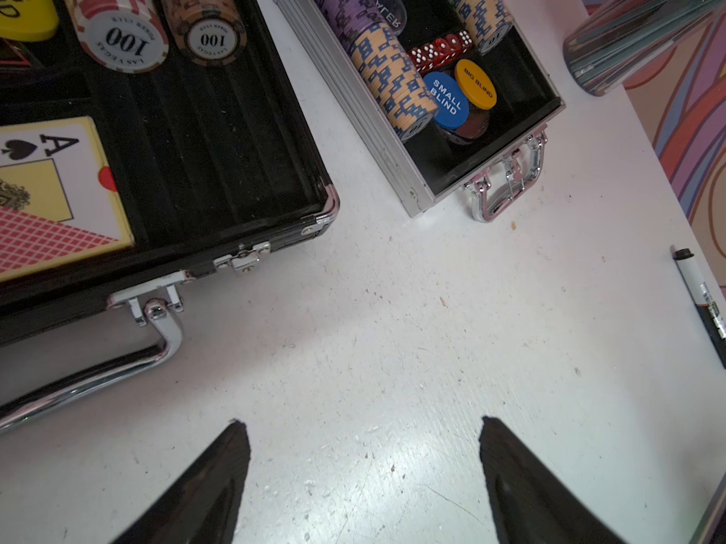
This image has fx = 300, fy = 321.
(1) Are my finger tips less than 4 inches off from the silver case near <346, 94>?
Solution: No.
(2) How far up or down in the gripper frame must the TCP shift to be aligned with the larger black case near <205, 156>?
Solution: 6.2 centimeters up.
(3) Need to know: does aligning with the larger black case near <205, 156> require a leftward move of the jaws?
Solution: Yes.
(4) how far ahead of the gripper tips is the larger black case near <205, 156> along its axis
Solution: Approx. 12.7 centimeters.
